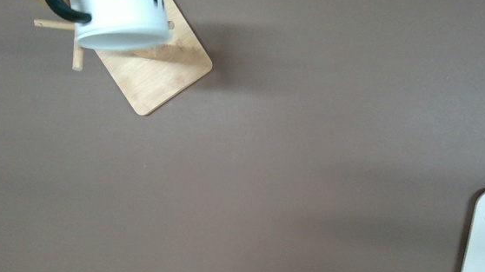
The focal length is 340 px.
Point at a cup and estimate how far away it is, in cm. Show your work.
Location: (116, 11)
Edges: (55, 12), (165, 12)
Size in pixels = 165 - 55 = 110 px
Actual size: about 9.1 cm
Distance = focal length * actual size / size in pixels = 340 * 9.1 / 110 = 28.1 cm
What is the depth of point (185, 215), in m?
0.63
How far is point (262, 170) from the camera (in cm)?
60.5
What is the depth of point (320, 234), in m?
0.62
